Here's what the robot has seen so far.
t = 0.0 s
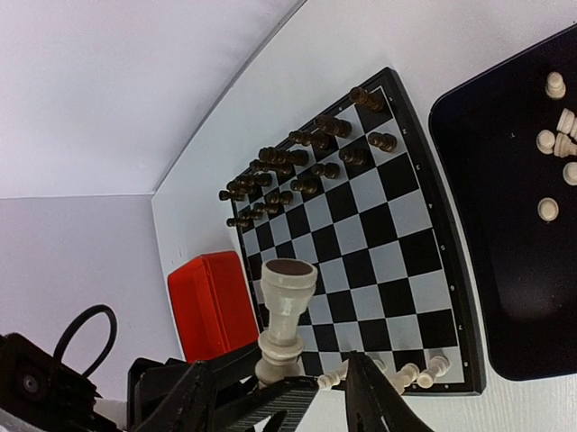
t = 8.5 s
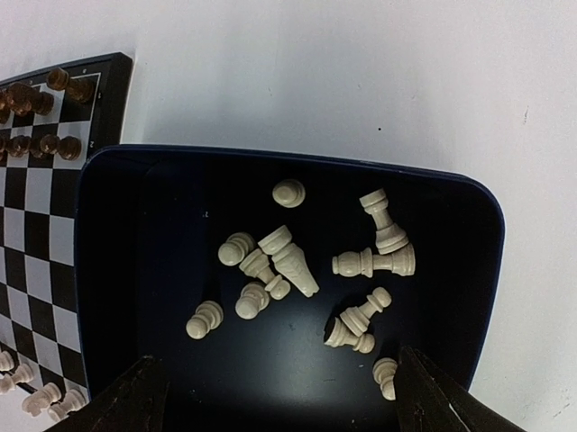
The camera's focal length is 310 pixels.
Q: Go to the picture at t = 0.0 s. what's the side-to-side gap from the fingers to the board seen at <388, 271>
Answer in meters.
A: Right: 0.092 meters
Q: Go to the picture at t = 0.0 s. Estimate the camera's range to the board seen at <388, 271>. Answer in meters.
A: 0.249 meters
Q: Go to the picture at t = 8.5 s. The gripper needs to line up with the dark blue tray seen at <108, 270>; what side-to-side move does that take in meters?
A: Left: 0.093 meters
